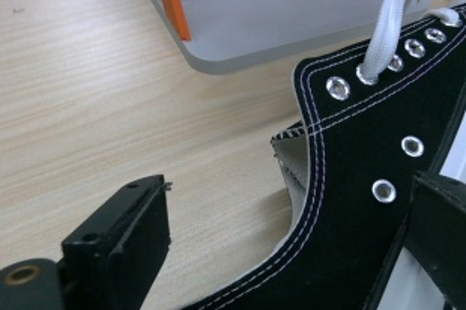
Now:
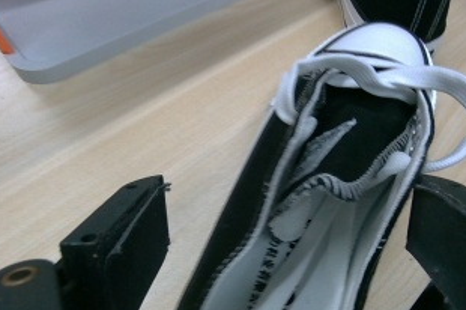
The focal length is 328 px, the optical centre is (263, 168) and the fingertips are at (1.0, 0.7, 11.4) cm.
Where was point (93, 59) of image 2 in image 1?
[256, 60]
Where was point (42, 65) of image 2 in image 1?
[211, 57]
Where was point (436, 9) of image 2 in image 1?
out of view
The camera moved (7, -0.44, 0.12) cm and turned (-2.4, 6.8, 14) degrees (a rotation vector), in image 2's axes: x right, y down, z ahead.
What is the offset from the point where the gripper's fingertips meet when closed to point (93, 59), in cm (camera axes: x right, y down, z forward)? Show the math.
Match in image 1: (256, 60)
Lens distortion: small
Without the rotation = (256, 60) rotated by (2.4, -6.8, -14) degrees = (188, 53)
Disparity in x = 188 - 93 = 95 px
Pixels from centre = 188 - 263 = -75 px
Depth = (focal length * move right - pixels from centre * move ahead) / disparity = (328 * 7 - (-75) * 0.12) / 95 = (2296 - (-9)) / 95 = 2305 / 95 = 24.3 cm
Right of the camera: about -12.7 cm
Down from the camera: about -8.2 cm
From the fingertips = (right, down, depth) - fingertips = (-12.7, -8.2, 24.3) - (1.0, 0.7, 11.4) = (-13.7, -8.9, 12.9) cm
Between the fingers? no
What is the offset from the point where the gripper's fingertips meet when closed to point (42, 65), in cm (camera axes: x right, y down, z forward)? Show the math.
Match in image 1: (211, 57)
Lens distortion: small
Without the rotation = (211, 57) rotated by (2.4, -6.8, -14) degrees = (141, 59)
Disparity in x = 141 - 42 = 99 px
Pixels from centre = 141 - 263 = -122 px
Depth = (focal length * move right - pixels from centre * move ahead) / disparity = (328 * 7 - (-122) * 0.12) / 99 = (2296 - (-14.64)) / 99 = 2310.64 / 99 = 23.3 cm
Right of the camera: about -15.9 cm
Down from the camera: about -7.4 cm
From the fingertips = (right, down, depth) - fingertips = (-15.9, -7.4, 23.3) - (1.0, 0.7, 11.4) = (-16.9, -8.1, 11.9) cm
Between the fingers? no
